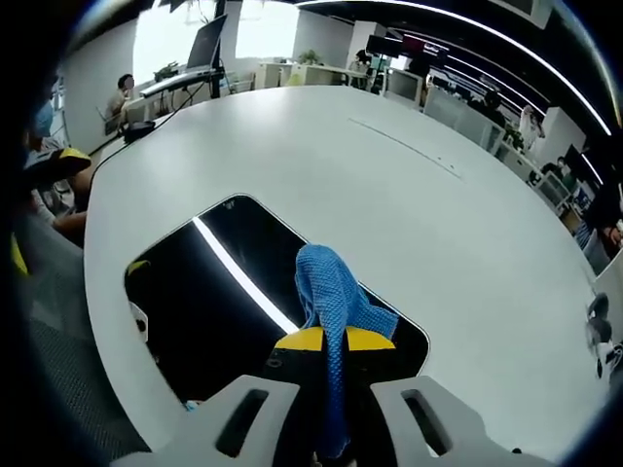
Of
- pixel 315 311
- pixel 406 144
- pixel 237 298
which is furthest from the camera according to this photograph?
pixel 406 144

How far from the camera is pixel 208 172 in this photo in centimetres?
22.5

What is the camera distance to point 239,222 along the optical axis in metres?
0.177

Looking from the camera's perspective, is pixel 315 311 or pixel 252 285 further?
pixel 252 285

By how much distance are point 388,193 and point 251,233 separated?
171 mm

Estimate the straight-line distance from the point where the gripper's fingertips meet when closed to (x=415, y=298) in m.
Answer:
0.070

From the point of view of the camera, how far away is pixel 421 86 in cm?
128.8

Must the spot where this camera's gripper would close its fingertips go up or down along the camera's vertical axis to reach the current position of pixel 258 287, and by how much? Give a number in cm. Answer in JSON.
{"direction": "up", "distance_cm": 1.9}

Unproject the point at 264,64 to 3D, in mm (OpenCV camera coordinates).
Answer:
(-1175, -3454, 2902)

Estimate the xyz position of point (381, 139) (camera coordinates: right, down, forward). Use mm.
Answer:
(119, -201, 377)

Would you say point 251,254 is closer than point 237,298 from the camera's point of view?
No

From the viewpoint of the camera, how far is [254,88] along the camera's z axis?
3.318 metres

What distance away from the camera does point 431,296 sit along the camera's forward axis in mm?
156

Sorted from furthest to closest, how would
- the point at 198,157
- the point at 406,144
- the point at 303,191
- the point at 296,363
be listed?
the point at 406,144, the point at 198,157, the point at 303,191, the point at 296,363

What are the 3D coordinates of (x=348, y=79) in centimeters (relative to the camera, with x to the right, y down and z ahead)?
(47.9, -292.0, 295.6)

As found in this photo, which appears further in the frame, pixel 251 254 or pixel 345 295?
pixel 251 254

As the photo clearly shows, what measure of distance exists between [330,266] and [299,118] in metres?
0.398

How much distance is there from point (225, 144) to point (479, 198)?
0.459m

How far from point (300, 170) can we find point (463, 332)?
9.94 inches

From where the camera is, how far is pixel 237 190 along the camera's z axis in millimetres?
208

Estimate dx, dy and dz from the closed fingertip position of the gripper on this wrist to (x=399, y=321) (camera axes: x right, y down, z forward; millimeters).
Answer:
(45, 7, 8)

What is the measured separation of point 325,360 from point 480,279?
7.73 inches

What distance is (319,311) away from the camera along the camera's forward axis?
0.103m

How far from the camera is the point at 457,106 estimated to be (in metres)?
0.750

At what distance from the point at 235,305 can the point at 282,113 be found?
44.2 centimetres

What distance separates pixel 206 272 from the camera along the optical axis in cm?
13.9

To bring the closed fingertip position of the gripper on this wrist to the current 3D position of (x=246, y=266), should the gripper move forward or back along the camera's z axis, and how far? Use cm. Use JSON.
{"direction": "forward", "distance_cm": 2.2}
